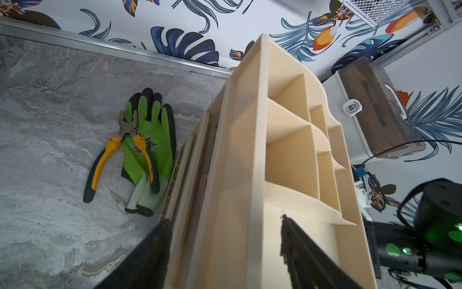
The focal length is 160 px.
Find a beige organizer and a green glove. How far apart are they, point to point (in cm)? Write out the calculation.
Beige organizer: at (263, 164), depth: about 9.0 cm
Green glove: at (156, 123), depth: about 33.8 cm
Difference in the image plane: about 17.3 cm
Depth difference = 33.8 - 9.0 = 24.8 cm
Total distance = sqrt(difference in the image plane^2 + depth difference^2) = sqrt(17.3^2 + 24.8^2) = 30.2 cm
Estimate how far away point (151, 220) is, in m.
0.290
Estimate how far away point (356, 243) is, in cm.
15.8
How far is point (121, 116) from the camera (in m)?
0.318
